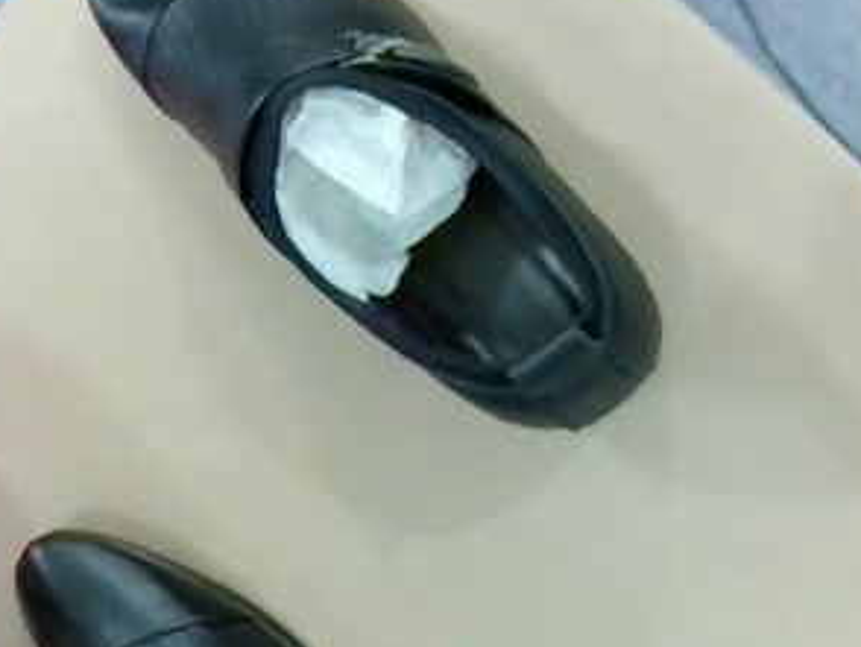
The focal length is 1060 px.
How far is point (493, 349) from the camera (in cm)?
32.4
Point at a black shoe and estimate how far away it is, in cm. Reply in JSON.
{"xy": [235, 16], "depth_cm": 33.2}
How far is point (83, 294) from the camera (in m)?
0.429
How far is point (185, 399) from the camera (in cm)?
42.1
